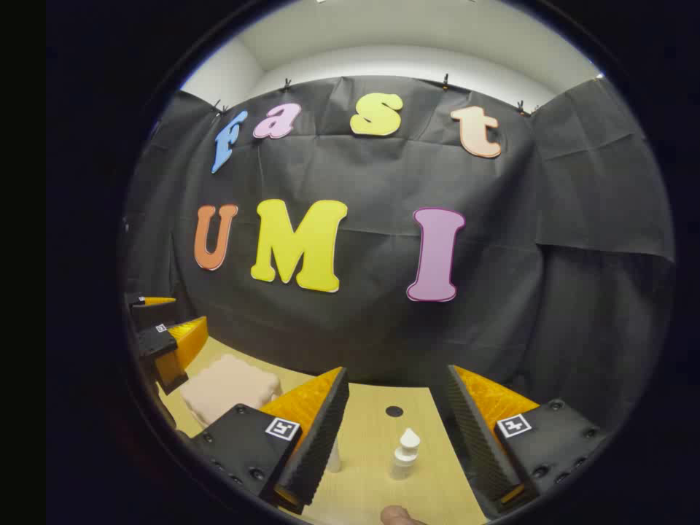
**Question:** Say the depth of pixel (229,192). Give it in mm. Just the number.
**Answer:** 846

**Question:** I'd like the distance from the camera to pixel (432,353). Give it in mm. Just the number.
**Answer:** 743

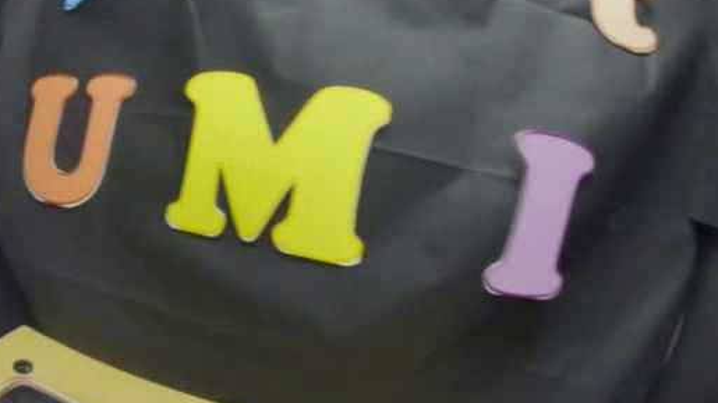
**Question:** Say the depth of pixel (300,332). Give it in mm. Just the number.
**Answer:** 766

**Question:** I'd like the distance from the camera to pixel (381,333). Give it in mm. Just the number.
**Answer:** 756

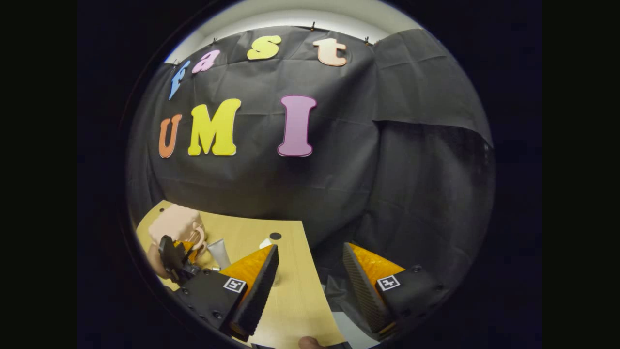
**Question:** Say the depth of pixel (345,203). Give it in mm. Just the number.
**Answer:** 908

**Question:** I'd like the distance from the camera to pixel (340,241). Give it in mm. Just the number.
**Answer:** 994

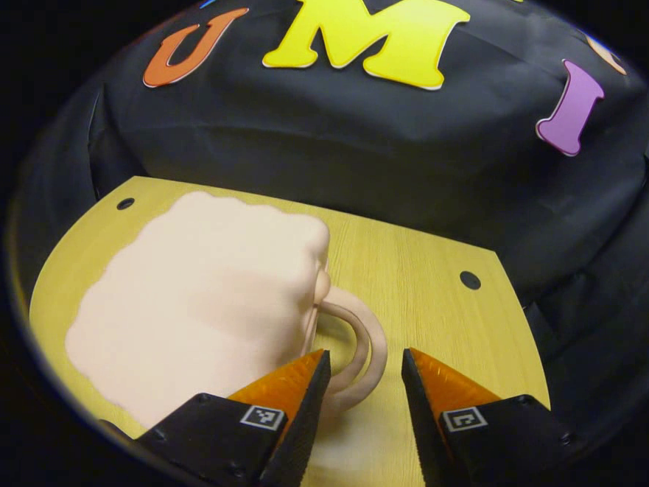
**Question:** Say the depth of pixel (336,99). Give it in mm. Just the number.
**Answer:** 397

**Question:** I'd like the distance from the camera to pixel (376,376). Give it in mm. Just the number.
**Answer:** 162

